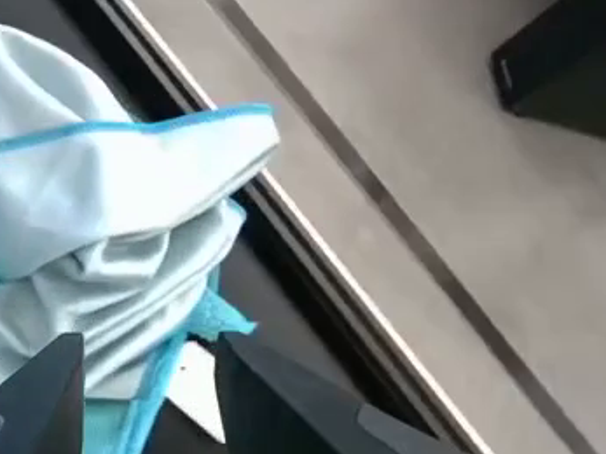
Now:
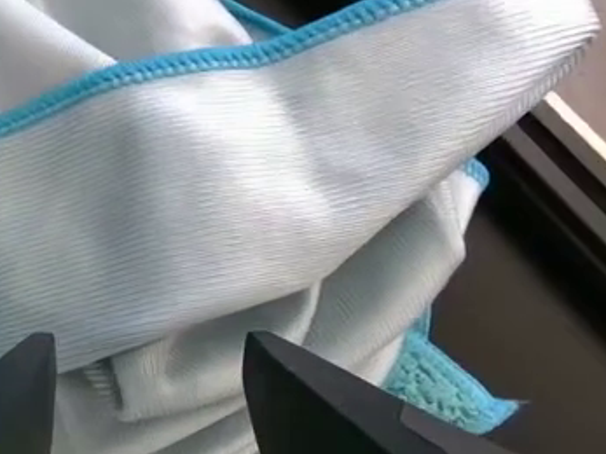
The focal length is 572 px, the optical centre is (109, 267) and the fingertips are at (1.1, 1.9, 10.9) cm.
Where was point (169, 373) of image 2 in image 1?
[102, 260]
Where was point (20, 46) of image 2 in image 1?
[34, 105]
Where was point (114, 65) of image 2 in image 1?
[83, 121]
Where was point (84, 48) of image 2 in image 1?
[66, 111]
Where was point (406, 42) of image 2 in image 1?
[208, 136]
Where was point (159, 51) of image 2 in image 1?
[101, 118]
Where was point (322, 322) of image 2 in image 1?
[168, 261]
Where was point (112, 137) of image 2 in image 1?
[82, 154]
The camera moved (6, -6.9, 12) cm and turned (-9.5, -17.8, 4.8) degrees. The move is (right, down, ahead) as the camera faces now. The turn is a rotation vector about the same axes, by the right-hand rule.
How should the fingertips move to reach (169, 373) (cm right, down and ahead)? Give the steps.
Match in image 1: (102, 260)
Lens distortion: small
With the camera's turn undone = (102, 260) rotated by (9.5, 17.8, -4.8) degrees = (282, 154)
Shift in y = 154 - 373 = -219 px
Pixels from centre = 154 - 267 = -113 px
Depth = (focal length * move down - pixels from centre * move ahead) / shift = (572 * (-6.9) - (-113) * 12) / (-219) = (-3946.8 - (-1356)) / (-219) = -2590.8 / (-219) = 11.8 cm
Right of the camera = (x - centre x) * depth / focal length = (169 - 109) * 11.8 / 572 = 1.2 cm
Down from the camera = (y - centre y) * depth / focal length = (373 - 267) * 11.8 / 572 = 2.2 cm
Offset = (right, down, depth) - fingertips = (1.2, 2.2, 11.8) - (1.1, 1.9, 10.9) = (0.1, 0.3, 0.9) cm
If I closed now, would that point be between the fingertips? maybe
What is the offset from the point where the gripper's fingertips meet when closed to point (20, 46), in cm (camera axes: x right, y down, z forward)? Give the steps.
Match in image 1: (34, 105)
Lens distortion: small
With the camera's turn undone = (34, 105) rotated by (9.5, 17.8, -4.8) degrees = (196, -5)
Shift in x = 196 - 20 = 176 px
Pixels from centre = 196 - 109 = 87 px
Depth = (focal length * move right - pixels from centre * move ahead) / shift = (572 * 6 - 87 * 12) / 176 = (3432 - 1044) / 176 = 2388 / 176 = 13.6 cm
Right of the camera = (x - centre x) * depth / focal length = (20 - 109) * 13.6 / 572 = -2.1 cm
Down from the camera = (y - centre y) * depth / focal length = (46 - 267) * 13.6 / 572 = -5.3 cm
Offset = (right, down, depth) - fingertips = (-2.1, -5.3, 13.6) - (1.1, 1.9, 10.9) = (-3.2, -7.2, 2.7) cm
If I closed now, would that point be between the fingertips? no
